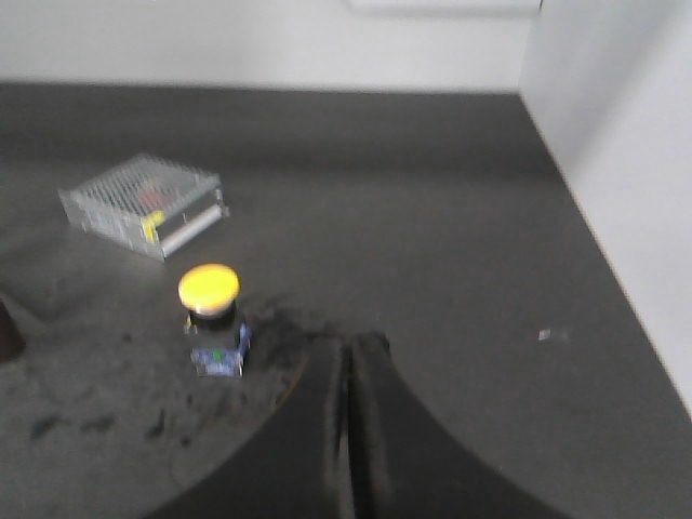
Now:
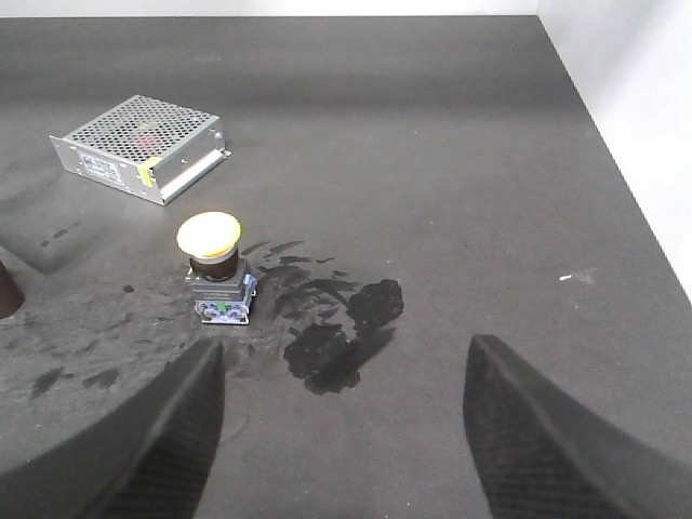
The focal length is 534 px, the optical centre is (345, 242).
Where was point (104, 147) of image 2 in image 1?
[109, 202]
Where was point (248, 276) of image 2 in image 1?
[243, 327]
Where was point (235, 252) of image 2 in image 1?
[232, 304]
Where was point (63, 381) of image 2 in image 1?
[60, 426]
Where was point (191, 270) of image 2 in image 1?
[190, 321]
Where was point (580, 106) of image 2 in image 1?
[557, 175]
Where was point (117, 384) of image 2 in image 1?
[112, 430]
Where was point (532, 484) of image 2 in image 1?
on the gripper
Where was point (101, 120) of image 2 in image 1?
[107, 176]
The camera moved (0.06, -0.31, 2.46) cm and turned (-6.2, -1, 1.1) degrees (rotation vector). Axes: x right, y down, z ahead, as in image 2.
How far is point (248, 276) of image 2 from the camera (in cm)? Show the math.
Same point in image 1: (243, 327)
Lens distortion: small
With the camera's turn undone = (243, 327) rotated by (6.2, 1, -1.1) degrees = (255, 270)
Parallax in x = 255 - 248 = 7 px, too small to triangulate
Depth ~ 36.2 cm
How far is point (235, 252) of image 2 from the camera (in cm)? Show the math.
Same point in image 1: (232, 304)
Lens distortion: small
With the camera's turn undone = (232, 304) rotated by (6.2, 1, -1.1) degrees = (243, 248)
Parallax in x = 243 - 235 = 8 px, too small to triangulate
Depth ~ 33.9 cm
